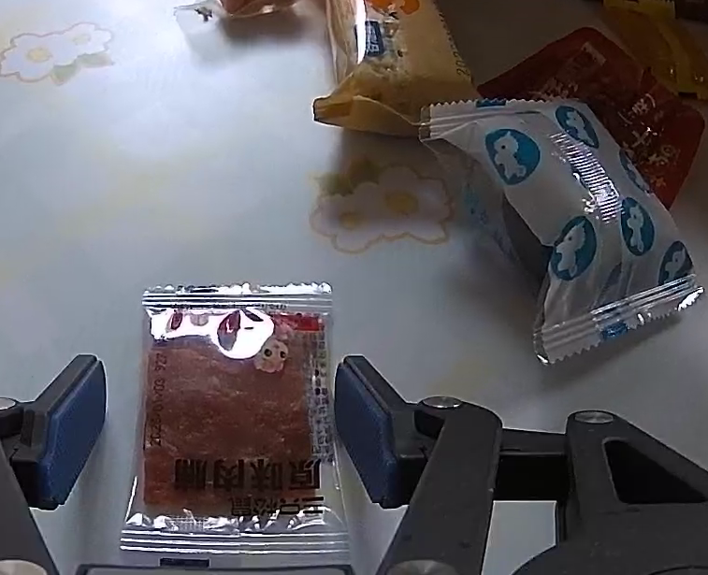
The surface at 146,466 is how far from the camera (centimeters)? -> 14.1cm.
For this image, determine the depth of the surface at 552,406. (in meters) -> 0.178m.
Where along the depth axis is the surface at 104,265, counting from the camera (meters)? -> 0.182m.
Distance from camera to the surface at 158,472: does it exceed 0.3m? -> No.
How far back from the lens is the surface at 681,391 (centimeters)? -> 18.5cm.
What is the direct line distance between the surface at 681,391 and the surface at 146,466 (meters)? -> 0.145m.
